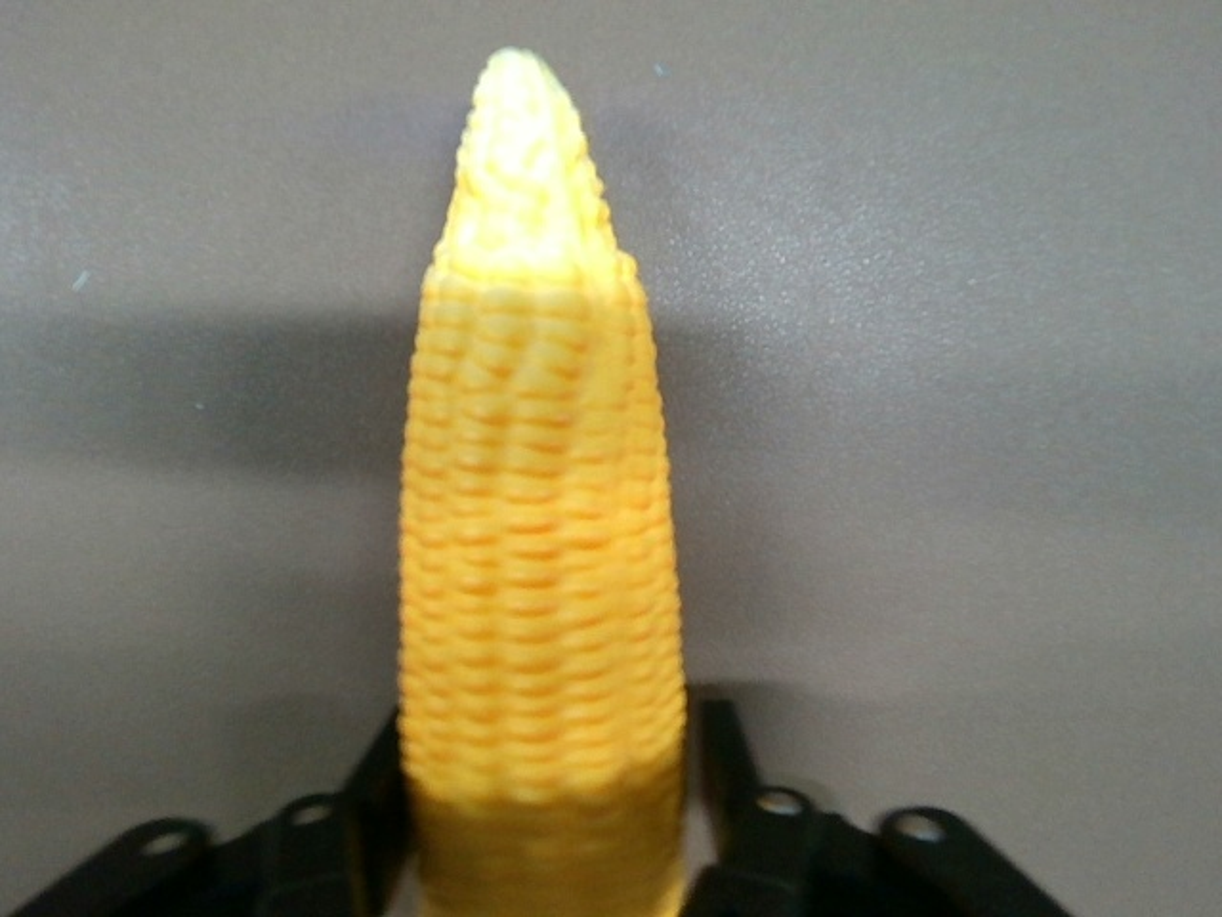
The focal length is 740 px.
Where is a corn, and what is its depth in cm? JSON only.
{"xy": [541, 682], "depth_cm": 11.5}
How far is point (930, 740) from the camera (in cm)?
15.0
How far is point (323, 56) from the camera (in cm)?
12.8
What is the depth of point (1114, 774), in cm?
15.1
